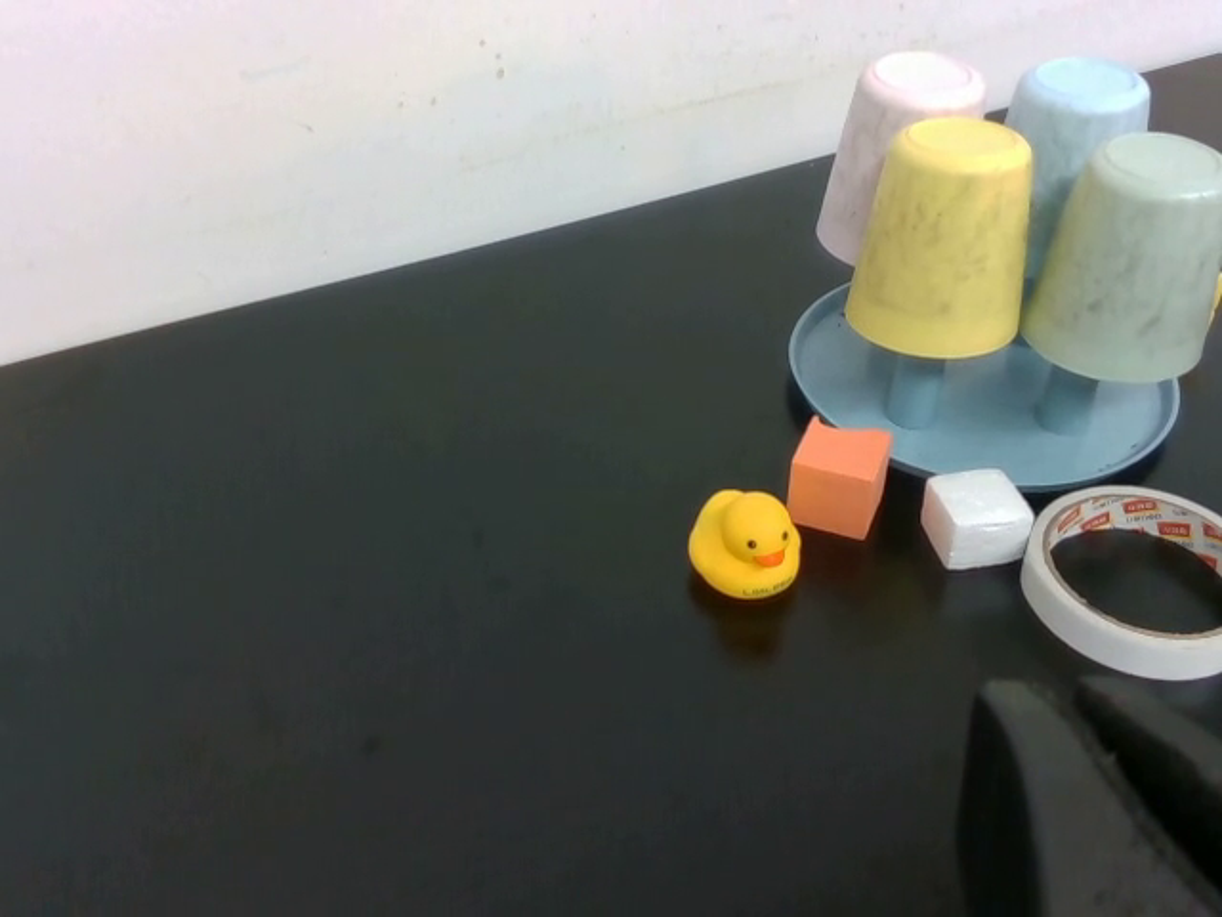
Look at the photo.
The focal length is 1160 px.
To fit around the yellow duck seen at (745, 545), the fingers should spread 5 centimeters.
Seen from the camera, the cup seen at (909, 86) lies at a depth of 55 centimeters.
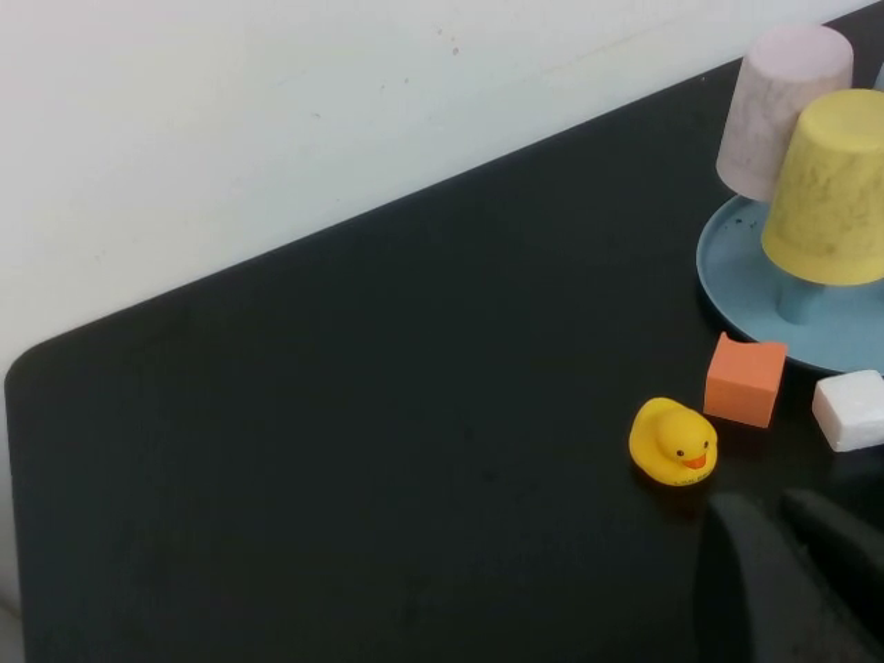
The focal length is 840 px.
Seen from the camera, the yellow duck seen at (673, 442) lies at a depth of 45 centimeters.
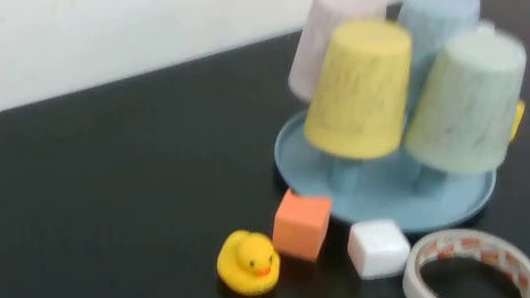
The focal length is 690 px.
Seen from the camera, the yellow duck seen at (249, 262) lies at a depth of 51 centimeters.
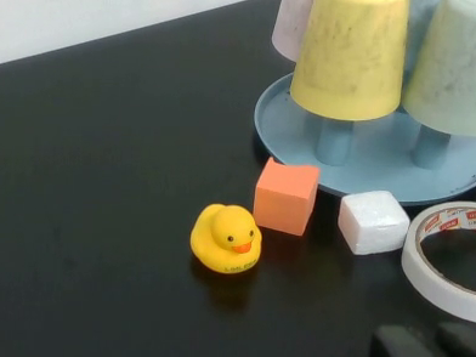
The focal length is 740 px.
Seen from the camera, the yellow duck seen at (226, 239) lies at a depth of 48 centimeters.
